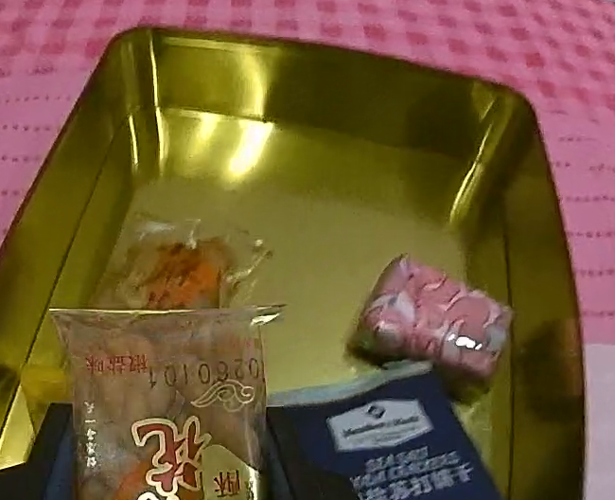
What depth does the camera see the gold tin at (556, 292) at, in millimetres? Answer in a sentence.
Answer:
I'd estimate 185 millimeters.
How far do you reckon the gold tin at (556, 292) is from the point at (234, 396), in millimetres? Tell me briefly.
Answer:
roughly 124 millimeters
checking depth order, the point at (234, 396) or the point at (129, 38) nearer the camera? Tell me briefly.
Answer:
Should be the point at (234, 396).
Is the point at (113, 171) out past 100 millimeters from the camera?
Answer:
yes
